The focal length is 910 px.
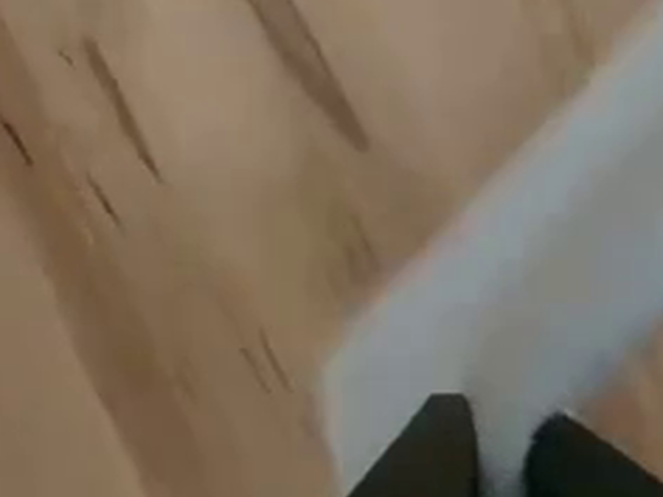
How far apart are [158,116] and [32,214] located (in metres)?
0.036

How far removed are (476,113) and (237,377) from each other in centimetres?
8.1

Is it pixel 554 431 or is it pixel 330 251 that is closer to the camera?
pixel 554 431

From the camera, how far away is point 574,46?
0.205 meters

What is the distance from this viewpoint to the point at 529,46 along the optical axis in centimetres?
20.5

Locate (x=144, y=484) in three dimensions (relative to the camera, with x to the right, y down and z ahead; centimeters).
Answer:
(-4.3, 5.5, 21.3)

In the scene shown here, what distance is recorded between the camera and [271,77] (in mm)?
205

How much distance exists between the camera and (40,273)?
0.209 m

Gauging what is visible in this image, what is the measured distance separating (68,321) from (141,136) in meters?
0.045

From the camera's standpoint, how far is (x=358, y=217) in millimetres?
208

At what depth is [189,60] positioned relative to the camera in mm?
204

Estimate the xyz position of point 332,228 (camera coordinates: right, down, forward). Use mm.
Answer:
(1, -4, 209)

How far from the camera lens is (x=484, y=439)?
0.090 metres

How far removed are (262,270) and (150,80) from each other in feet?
0.160

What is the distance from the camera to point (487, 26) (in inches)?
8.04

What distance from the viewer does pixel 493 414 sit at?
9.6 cm

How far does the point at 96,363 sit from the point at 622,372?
123 millimetres

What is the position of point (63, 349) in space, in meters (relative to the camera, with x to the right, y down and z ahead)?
(-0.060, 0.023, 0.210)

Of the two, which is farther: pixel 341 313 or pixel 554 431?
pixel 341 313
